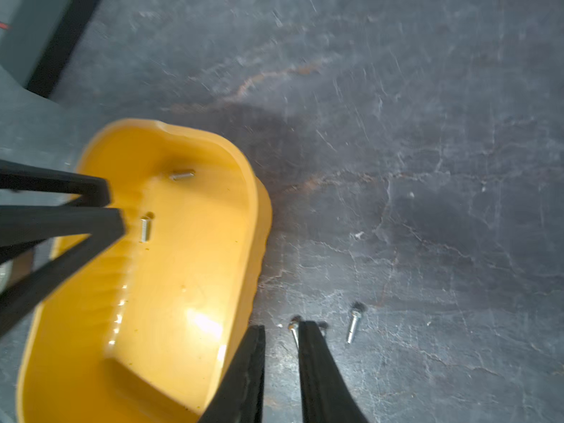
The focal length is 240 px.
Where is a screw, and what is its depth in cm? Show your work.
Position in the image: (357, 312)
Opposite edges: (352, 340), (357, 307)
Span in the image = sqrt((357 - 352)**2 + (340 - 307)**2) = 33 px
True span ~ 2.4 cm
Depth = focal length * true span / span in the image = 240 * 2.4 / 33 = 17.5 cm
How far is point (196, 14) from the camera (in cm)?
26.4
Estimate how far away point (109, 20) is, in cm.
30.4
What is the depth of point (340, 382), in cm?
6.8
